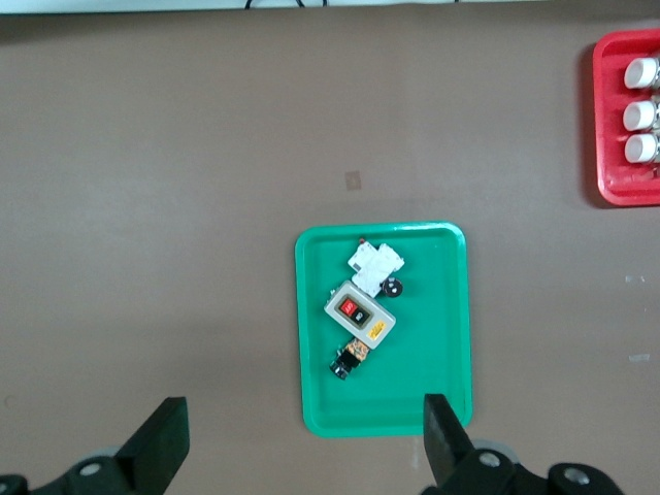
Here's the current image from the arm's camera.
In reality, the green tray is 26 cm wide.
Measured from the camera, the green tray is 63 cm away.
